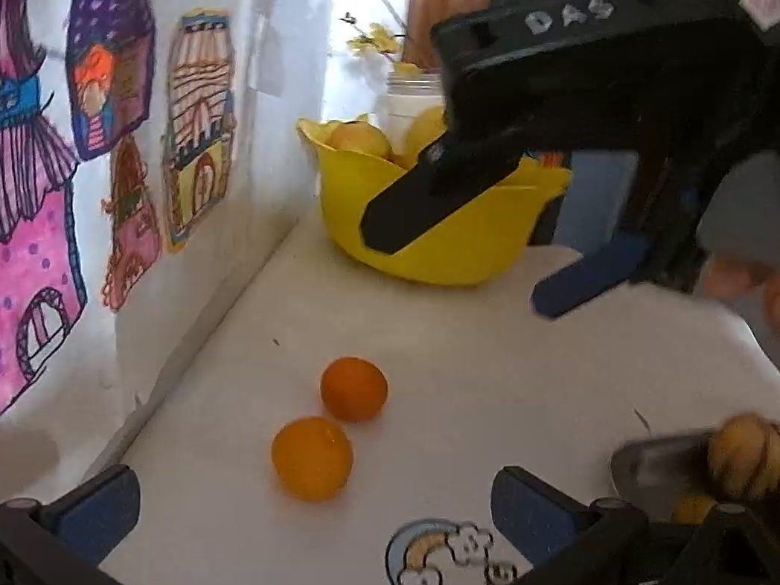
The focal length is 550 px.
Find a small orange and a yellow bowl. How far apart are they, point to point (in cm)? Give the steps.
Small orange: pixel (312, 450), depth ~ 21.4 cm
Yellow bowl: pixel (481, 238), depth ~ 36.5 cm
Offset in the image plane ~ 16.1 cm
Depth offset = 36.5 - 21.4 = 15.1 cm
Straight-line distance = sqrt(offset in the image plane**2 + depth offset**2) = sqrt(16.1**2 + 15.1**2) = 22.1 cm
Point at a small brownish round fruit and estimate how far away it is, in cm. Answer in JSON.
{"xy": [692, 507], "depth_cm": 20.6}
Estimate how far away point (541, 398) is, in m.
0.31
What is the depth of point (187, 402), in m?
0.26
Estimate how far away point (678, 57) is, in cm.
9.2
